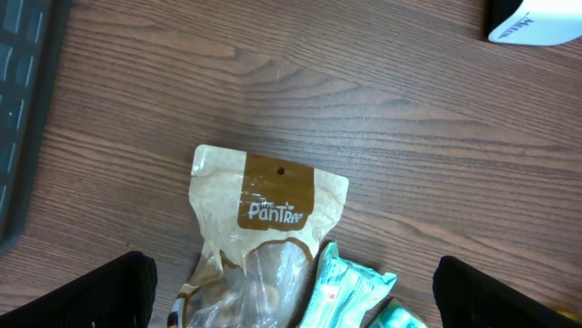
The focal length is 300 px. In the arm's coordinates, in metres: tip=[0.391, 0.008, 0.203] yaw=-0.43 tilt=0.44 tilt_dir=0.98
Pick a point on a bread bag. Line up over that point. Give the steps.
Bread bag: at (268, 210)
Where the gripper would land: (277, 200)
Offset right in the image ~ -0.007 m
Offset up in the image ~ -0.006 m
Image right, in the arm's axes = (cos(yaw), sin(yaw)) = (cos(-0.43), sin(-0.43)) = (0.909, -0.417)
Image up, in the arm's axes = (-sin(yaw), cos(yaw)) = (0.417, 0.909)
Move = offset right * image right + offset up * image up = -0.007 * (0.909, -0.417) + (-0.006) * (0.417, 0.909) = (-0.009, -0.003) m
Target = tip + move = (0.391, 0.008) + (-0.009, -0.003) = (0.382, 0.005) m
Length of the move = sqrt((-0.009)**2 + (-0.003)**2) = 0.009 m
Already lined up (within 0.02 m)? 0.009 < 0.02, so yes
